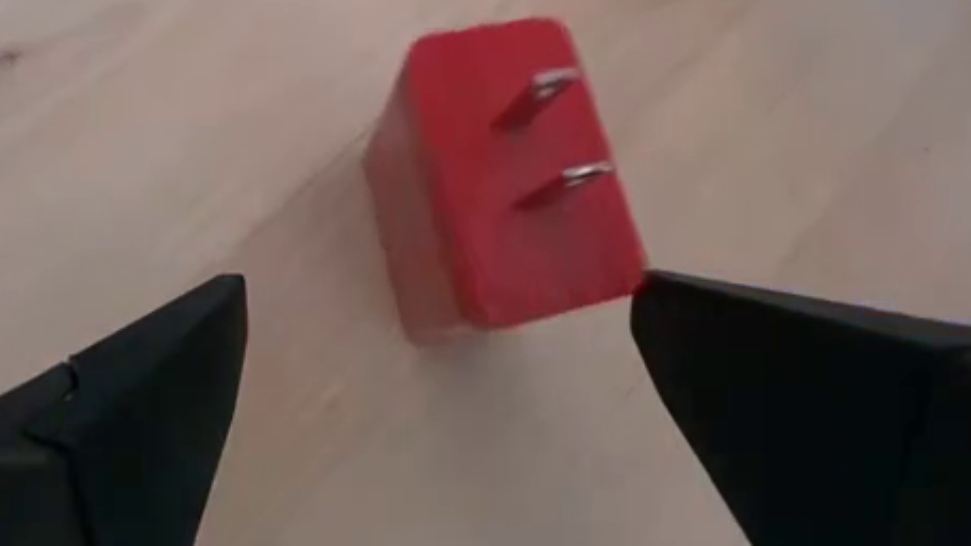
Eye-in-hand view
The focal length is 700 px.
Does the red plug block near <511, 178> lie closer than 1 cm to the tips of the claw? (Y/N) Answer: N.
